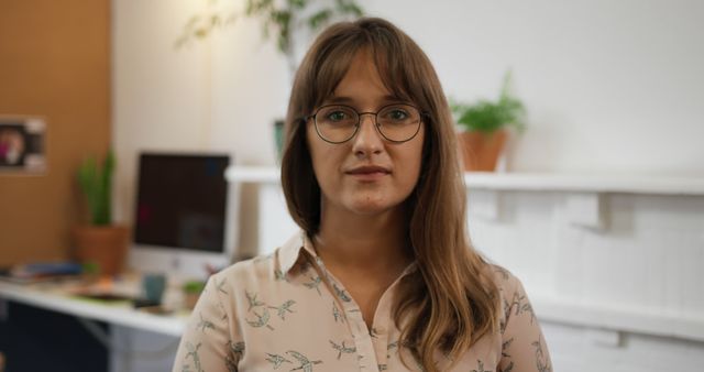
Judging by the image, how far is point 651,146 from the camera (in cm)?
223

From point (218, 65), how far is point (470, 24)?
1.35 meters

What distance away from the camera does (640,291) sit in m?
2.17

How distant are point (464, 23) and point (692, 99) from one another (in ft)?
2.58

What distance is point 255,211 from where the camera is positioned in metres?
3.35

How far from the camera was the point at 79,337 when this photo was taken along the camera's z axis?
12.3 ft

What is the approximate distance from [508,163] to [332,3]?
1.00 meters

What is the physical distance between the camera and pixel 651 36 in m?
2.23

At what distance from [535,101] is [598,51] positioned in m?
0.24

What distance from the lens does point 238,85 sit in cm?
347

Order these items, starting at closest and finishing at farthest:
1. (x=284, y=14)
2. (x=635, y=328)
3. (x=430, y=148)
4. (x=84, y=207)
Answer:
(x=430, y=148)
(x=635, y=328)
(x=284, y=14)
(x=84, y=207)

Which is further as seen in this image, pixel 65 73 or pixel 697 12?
pixel 65 73

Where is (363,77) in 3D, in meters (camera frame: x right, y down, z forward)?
(0.02, -0.17, 1.25)

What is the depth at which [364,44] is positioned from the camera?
1271mm

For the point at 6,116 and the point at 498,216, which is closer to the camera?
the point at 498,216

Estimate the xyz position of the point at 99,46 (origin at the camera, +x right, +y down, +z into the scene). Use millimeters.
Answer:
(-1182, -652, 3768)

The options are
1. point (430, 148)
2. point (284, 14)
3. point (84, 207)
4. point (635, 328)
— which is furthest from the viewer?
point (84, 207)

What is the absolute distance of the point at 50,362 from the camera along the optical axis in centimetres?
363

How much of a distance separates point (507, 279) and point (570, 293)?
1.03m

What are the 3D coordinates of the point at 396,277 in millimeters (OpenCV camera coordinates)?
(74, 153, 1338)

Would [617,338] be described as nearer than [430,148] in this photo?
No

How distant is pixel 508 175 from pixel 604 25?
0.51 metres

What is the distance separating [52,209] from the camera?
3.63m
